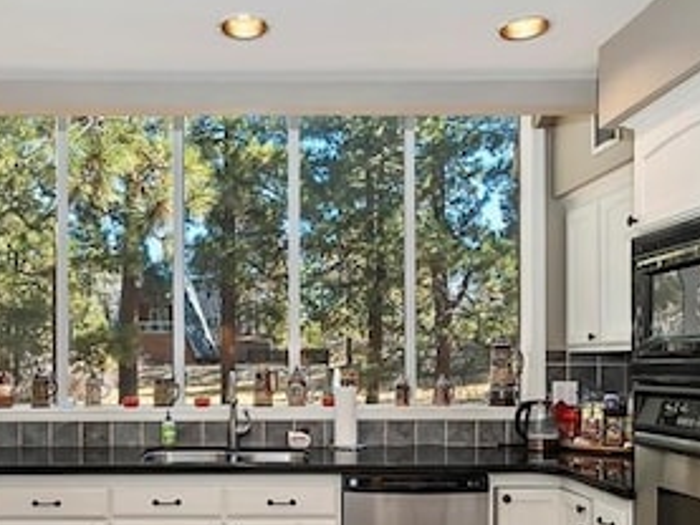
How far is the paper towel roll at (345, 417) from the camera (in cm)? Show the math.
Opposite edges: (345, 385), (345, 450)
Real span ≈ 31.7 cm
Apparent span = 450 - 385 = 65 px
Focal length ≈ 820 px
Distance from the camera = focal length · real span / apparent span = 820 · 31.7 / 65 = 399.9 cm
